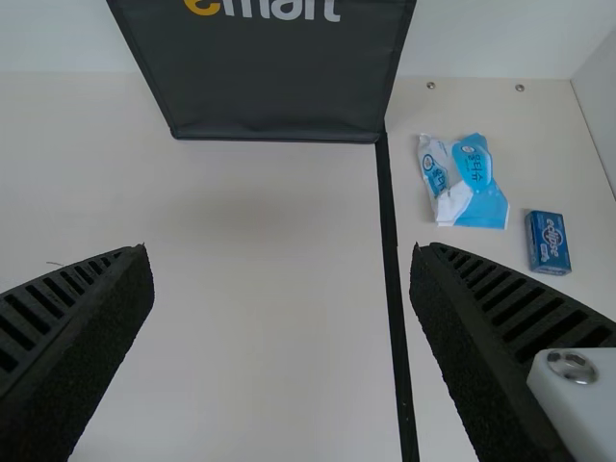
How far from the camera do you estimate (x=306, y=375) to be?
0.403 meters

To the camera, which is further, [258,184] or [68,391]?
[258,184]

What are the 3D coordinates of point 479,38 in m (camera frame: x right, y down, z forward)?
(0.247, -0.277, 0.540)

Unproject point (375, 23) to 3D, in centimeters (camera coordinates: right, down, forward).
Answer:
(6.6, -20.4, 37.0)

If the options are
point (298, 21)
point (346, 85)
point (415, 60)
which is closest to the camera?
point (298, 21)

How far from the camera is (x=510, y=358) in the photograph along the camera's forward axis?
0.226 feet

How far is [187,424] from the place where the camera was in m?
0.381

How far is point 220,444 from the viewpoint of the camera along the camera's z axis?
37.4cm

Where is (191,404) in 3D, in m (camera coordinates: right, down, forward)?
(-0.122, 0.180, 0.388)

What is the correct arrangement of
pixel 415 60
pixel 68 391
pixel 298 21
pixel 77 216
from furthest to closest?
pixel 415 60, pixel 77 216, pixel 298 21, pixel 68 391

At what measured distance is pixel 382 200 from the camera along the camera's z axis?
1.630ft

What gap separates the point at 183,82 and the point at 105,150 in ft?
0.550

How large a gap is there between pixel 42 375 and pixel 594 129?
0.695 metres

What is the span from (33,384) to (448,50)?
0.627m

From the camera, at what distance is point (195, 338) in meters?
0.417

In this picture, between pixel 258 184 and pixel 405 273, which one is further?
pixel 258 184

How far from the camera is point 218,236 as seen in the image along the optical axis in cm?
47.0

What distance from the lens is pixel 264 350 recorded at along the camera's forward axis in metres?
0.413

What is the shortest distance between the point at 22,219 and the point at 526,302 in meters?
0.568

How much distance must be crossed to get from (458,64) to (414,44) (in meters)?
0.085

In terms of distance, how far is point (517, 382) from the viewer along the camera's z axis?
6.4 centimetres

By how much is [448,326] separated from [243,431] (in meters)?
0.357

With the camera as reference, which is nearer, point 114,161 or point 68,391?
point 68,391
